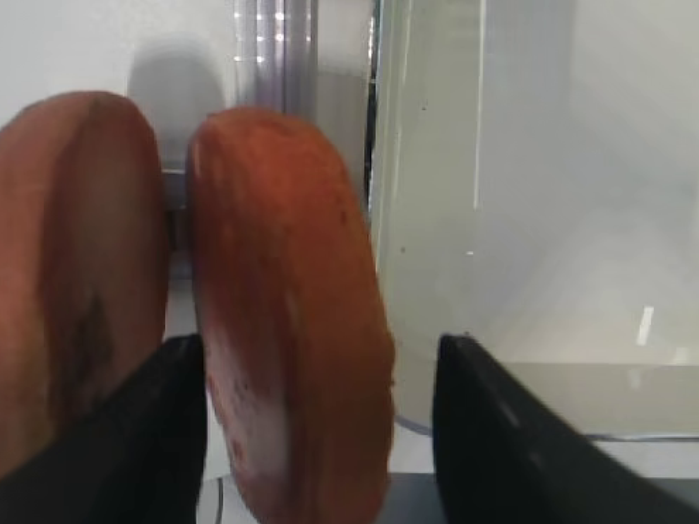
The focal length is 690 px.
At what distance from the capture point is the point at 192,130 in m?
0.19

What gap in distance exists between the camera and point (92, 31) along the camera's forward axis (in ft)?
0.57

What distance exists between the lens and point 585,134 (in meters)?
0.19

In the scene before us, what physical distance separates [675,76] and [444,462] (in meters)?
0.13

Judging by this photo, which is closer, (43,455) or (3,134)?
(43,455)

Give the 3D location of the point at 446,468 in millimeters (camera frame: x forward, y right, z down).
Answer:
(115, 15, 33)

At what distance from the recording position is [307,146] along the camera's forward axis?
0.12 m

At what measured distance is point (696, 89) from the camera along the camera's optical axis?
0.19 m

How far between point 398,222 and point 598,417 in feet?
0.26

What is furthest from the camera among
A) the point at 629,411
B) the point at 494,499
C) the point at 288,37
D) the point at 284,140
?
the point at 629,411

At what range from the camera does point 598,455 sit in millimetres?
84

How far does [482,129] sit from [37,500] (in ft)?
0.49

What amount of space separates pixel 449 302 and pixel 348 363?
108 millimetres

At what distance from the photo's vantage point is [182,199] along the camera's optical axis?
0.628ft

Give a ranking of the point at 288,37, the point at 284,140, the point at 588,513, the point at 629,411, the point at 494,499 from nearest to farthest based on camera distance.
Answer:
1. the point at 588,513
2. the point at 494,499
3. the point at 284,140
4. the point at 288,37
5. the point at 629,411

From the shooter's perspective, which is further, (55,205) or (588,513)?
(55,205)

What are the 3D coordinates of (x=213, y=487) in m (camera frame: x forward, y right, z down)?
(0.247, -0.047, 0.078)

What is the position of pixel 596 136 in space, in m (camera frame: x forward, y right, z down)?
(0.193, 0.068, -0.035)

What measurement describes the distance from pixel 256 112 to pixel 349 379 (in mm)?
53

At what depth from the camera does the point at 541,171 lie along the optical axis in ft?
0.65

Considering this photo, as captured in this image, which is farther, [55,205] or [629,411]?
[629,411]

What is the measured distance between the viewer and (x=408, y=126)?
18.9 centimetres
